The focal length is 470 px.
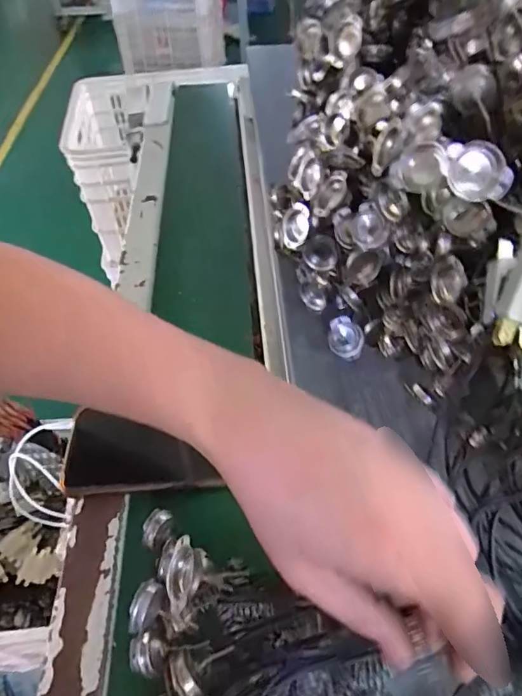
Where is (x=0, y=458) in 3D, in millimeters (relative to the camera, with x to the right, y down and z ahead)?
(-499, 211, 908)

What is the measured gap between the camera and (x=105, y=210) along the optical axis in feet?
3.40

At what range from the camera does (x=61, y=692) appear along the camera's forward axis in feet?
0.90

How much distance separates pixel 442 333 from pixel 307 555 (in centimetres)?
17.8

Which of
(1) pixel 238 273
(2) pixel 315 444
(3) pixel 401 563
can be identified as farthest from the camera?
(1) pixel 238 273

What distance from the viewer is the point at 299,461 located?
20.3cm

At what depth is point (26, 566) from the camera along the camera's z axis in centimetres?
78.5

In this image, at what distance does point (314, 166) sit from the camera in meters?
0.39

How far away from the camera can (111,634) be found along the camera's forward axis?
29.4cm

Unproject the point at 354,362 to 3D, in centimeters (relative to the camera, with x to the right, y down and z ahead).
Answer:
(7.7, 1.2, 38.9)

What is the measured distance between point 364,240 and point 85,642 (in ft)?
1.08

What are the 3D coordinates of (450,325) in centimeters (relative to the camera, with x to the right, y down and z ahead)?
(12.4, -1.5, 30.9)

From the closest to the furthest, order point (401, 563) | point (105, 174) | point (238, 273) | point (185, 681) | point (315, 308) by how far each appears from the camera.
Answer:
point (401, 563) < point (185, 681) < point (315, 308) < point (238, 273) < point (105, 174)

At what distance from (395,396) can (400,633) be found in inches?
7.66

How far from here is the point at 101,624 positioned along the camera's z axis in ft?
0.97

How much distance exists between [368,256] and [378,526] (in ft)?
0.73

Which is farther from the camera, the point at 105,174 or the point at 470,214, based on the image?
the point at 105,174

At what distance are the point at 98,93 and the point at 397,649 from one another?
4.058ft

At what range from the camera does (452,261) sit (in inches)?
11.96

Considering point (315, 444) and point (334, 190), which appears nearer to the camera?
point (315, 444)

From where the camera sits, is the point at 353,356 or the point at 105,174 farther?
the point at 105,174

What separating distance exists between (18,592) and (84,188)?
0.77 meters

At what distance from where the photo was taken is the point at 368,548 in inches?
7.22
